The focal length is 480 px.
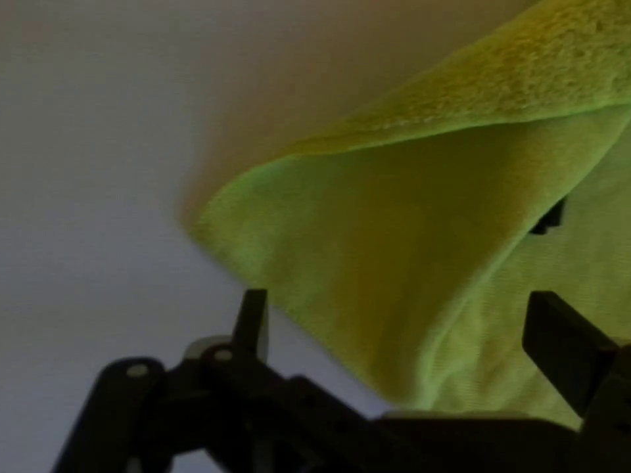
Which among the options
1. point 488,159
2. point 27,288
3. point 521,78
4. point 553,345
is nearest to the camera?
point 553,345

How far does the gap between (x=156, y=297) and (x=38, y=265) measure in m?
0.058

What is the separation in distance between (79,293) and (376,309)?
0.484ft

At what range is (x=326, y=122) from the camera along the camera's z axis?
0.209 metres

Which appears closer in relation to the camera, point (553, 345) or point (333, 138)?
point (553, 345)

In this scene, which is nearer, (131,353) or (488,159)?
(488,159)

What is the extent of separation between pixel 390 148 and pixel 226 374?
134 mm

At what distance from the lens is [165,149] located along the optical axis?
0.699 ft

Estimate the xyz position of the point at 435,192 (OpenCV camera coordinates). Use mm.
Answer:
(53, -20, 216)

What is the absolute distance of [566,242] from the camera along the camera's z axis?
8.95 inches

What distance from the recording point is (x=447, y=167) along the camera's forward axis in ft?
0.696

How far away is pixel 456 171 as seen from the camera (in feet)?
0.692

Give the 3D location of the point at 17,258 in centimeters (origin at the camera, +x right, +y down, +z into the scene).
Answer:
(-14.5, 1.1, 23.2)

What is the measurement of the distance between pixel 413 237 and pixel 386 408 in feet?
0.330

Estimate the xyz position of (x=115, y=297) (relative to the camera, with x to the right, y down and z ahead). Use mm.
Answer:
(-100, 31, 239)

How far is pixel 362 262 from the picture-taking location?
228 millimetres

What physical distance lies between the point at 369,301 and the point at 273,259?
0.051 meters

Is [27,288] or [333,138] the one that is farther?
[27,288]

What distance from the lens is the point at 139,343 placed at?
0.248 meters

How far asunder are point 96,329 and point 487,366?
0.200m

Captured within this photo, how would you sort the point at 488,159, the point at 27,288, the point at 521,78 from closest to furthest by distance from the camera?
the point at 521,78 → the point at 488,159 → the point at 27,288

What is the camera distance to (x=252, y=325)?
0.131 metres

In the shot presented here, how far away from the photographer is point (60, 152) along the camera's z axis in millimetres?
214
